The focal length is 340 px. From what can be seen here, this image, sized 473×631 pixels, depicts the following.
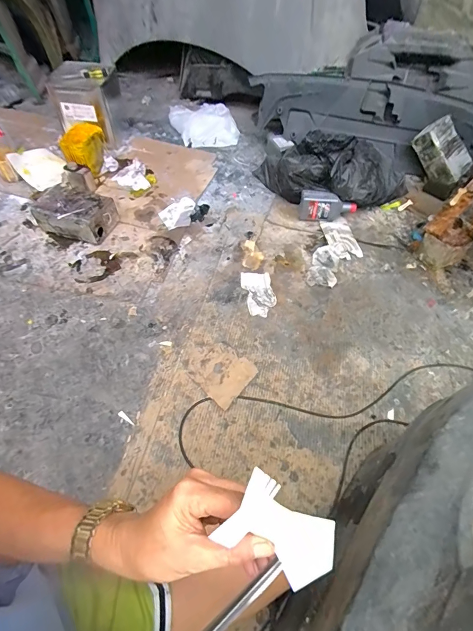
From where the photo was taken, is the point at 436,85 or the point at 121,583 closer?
the point at 121,583

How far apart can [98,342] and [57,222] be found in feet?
1.734

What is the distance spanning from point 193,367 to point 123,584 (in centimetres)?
59.7

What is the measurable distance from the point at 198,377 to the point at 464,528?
711mm

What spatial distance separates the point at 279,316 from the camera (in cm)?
110.8

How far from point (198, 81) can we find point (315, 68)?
757 millimetres

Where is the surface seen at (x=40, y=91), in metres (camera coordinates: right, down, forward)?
(-1.095, -1.246, 1.897)

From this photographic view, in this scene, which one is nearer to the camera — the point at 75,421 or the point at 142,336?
the point at 75,421

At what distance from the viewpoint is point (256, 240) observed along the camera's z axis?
1.322 meters

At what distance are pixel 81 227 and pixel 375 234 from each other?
1.129 m

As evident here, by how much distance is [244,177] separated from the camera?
5.254ft

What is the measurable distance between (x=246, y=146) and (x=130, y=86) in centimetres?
97.3

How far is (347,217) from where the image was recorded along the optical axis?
1.426m

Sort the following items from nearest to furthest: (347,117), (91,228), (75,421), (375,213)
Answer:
(75,421)
(91,228)
(375,213)
(347,117)

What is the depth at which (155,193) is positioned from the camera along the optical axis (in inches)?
58.93

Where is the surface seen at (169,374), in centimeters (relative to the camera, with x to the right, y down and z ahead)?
(-19.0, 16.7, 97.1)

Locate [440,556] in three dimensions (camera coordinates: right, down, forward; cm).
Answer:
(20.5, 24.2, 34.1)

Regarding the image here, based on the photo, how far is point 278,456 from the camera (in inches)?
33.44

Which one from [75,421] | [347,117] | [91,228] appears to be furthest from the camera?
[347,117]

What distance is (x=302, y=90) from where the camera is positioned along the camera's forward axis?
157.7cm

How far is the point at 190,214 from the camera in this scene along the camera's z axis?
4.577 ft

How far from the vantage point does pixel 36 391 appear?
0.937m

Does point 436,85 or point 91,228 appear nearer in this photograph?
point 91,228
